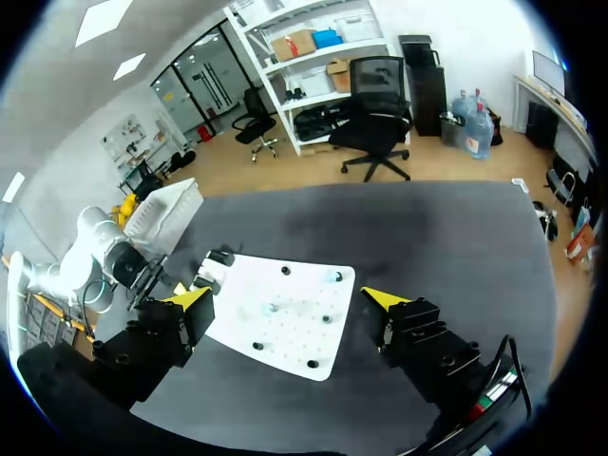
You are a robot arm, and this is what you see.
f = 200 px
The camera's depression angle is 47 deg.
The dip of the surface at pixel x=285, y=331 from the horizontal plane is 1 deg.
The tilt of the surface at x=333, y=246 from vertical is 90 deg.
